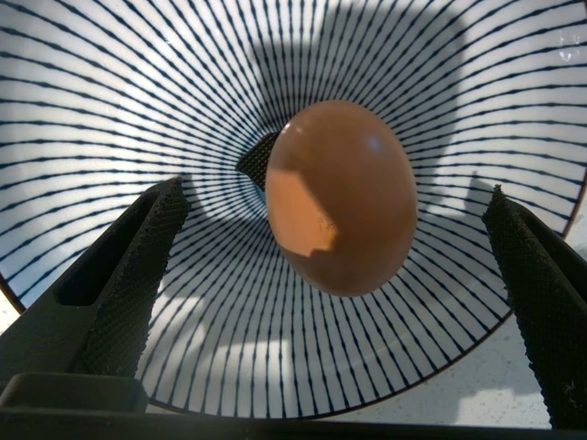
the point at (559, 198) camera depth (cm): 13.0
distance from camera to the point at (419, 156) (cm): 13.7
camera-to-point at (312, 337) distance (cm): 15.7
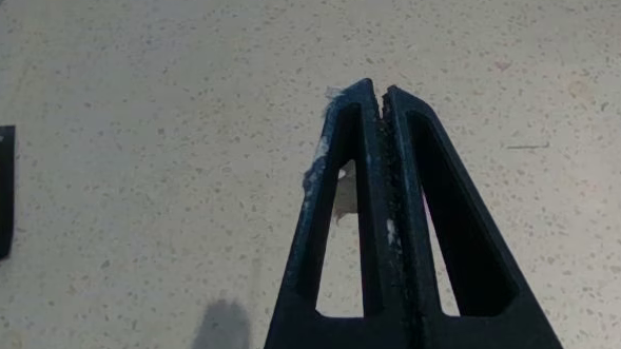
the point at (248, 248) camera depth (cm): 37.2
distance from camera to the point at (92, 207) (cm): 38.6
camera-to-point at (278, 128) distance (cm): 40.5
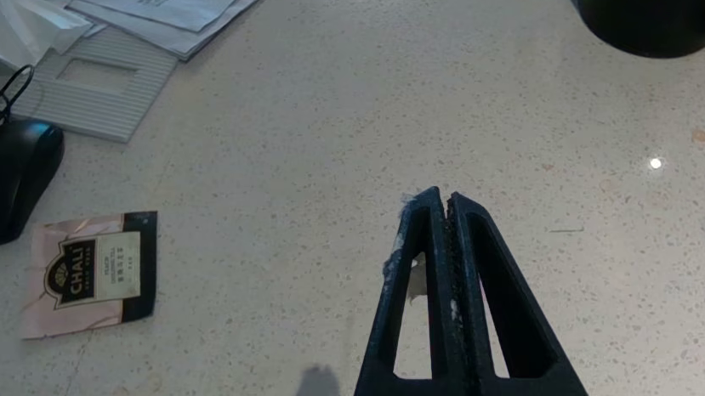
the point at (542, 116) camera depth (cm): 45.2
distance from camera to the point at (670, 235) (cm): 38.1
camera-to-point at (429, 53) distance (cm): 50.1
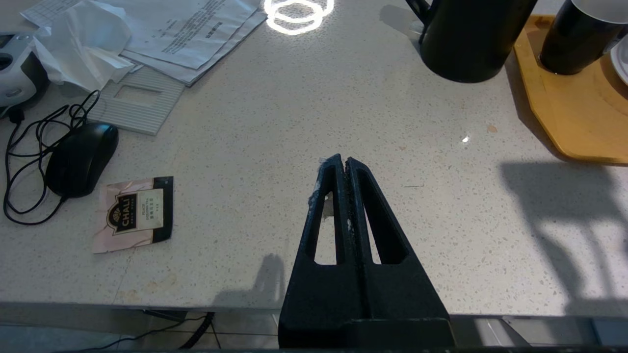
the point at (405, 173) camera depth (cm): 40.4
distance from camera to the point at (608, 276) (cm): 33.5
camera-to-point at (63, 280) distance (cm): 34.9
